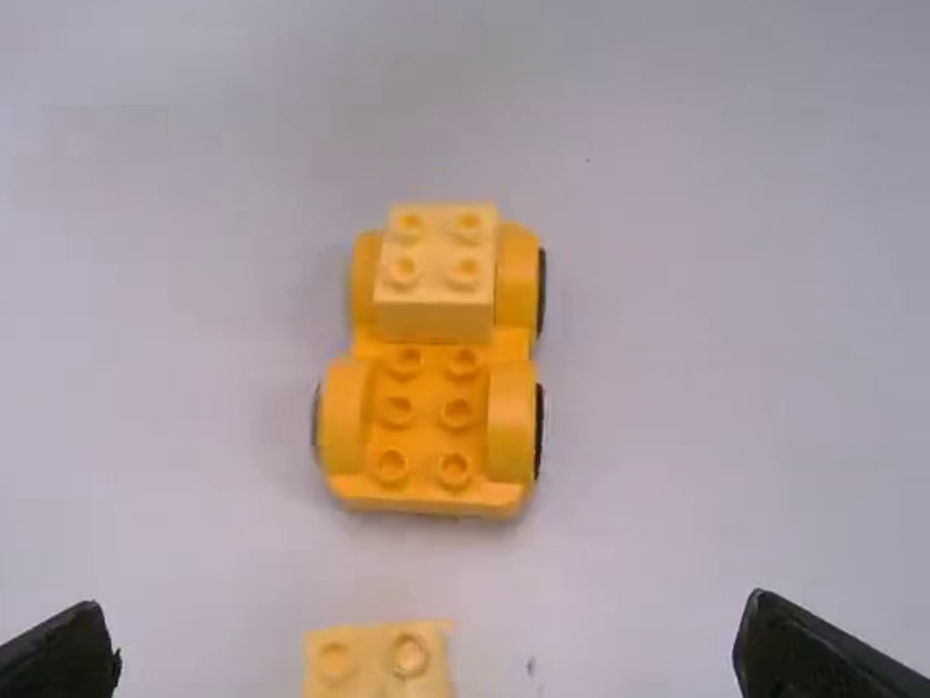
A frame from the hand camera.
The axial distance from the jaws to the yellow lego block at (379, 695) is 30mm.
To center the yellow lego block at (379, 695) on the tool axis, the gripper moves 10mm left and 51mm down.
